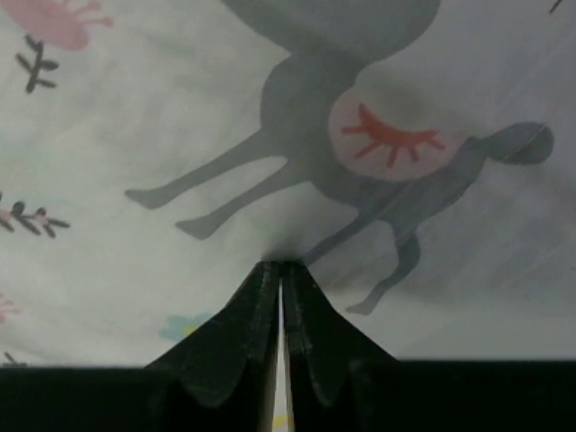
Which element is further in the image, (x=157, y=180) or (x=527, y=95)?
(x=157, y=180)

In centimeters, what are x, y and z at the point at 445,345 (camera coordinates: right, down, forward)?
(4.5, 3.7, 16.7)

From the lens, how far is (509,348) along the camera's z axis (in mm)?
165

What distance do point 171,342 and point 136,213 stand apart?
53mm

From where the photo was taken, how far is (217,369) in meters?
0.08

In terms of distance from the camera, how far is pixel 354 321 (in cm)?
16.3

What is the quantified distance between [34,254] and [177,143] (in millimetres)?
60

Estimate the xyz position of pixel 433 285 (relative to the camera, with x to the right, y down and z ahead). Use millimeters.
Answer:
(37, 18, 149)

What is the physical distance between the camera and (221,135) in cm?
12.0

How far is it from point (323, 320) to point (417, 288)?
56 millimetres

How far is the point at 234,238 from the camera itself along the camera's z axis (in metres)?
0.14

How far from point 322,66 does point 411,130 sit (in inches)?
0.91

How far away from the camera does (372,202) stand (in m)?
0.13

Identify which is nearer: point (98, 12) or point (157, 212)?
point (98, 12)

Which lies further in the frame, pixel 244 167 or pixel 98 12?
pixel 244 167

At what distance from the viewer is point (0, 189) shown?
0.452ft

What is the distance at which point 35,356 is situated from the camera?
18.9 centimetres

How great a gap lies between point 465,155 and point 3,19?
0.310ft

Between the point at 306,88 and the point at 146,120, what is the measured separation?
0.03 meters

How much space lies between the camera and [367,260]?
0.473ft

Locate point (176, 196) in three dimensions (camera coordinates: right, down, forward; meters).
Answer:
(-0.026, -0.005, 0.133)
